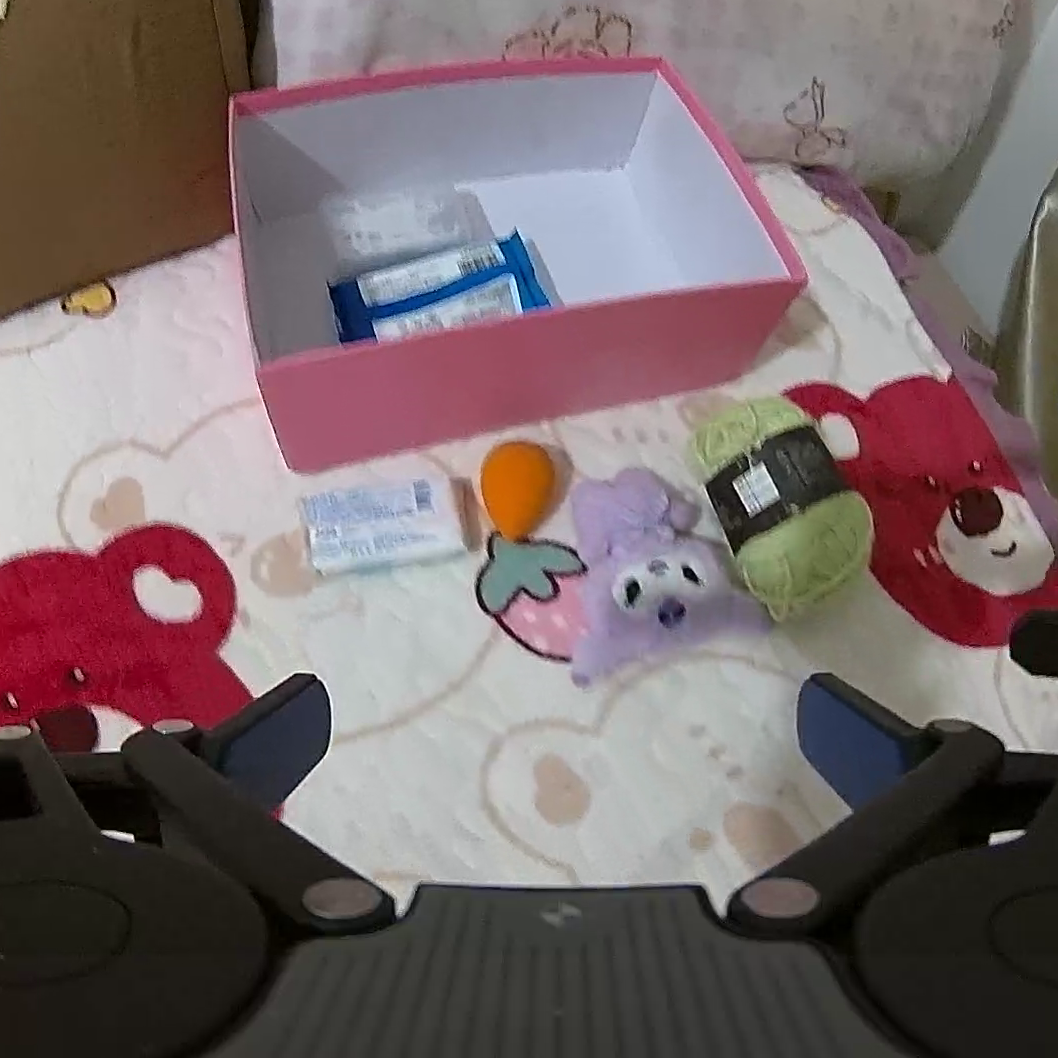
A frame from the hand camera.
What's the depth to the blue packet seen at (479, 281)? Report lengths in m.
About 0.430 meters
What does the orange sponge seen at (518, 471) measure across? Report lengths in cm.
About 3.9 centimeters
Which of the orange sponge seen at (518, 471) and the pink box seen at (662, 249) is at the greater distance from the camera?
The pink box
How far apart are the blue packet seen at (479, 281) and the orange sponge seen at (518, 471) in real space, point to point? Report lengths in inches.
About 5.0 inches
